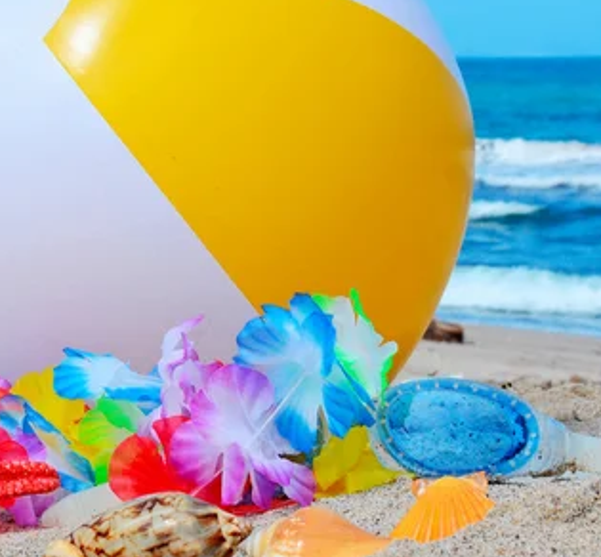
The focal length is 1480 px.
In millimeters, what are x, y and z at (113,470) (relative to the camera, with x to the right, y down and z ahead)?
(-353, 362, 2797)

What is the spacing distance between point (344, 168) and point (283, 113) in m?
0.18

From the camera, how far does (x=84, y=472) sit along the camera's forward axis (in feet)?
9.82

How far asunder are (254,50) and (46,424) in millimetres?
875

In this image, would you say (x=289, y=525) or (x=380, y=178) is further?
(x=380, y=178)

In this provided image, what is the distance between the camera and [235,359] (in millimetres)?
2881

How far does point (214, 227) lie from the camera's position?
3.03m

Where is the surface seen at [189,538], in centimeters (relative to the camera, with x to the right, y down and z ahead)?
(-17, 41, 232)

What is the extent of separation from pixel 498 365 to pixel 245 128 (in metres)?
3.33

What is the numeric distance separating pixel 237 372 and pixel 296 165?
53cm

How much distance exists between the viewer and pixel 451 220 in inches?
136

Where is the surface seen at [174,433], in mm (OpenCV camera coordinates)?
(-233, 288, 2744)

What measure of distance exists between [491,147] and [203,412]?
20922 millimetres

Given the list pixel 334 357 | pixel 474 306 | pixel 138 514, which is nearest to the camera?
pixel 138 514

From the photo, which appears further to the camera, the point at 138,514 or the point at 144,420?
the point at 144,420

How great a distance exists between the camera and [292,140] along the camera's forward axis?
3062mm

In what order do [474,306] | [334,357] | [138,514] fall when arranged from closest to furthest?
[138,514] < [334,357] < [474,306]

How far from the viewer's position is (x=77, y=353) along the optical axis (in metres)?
3.02

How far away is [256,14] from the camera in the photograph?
3087 millimetres

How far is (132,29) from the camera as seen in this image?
303 cm

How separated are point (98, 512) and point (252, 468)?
313 millimetres

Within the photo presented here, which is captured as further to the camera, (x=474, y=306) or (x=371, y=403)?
(x=474, y=306)

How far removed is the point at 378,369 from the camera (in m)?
2.94
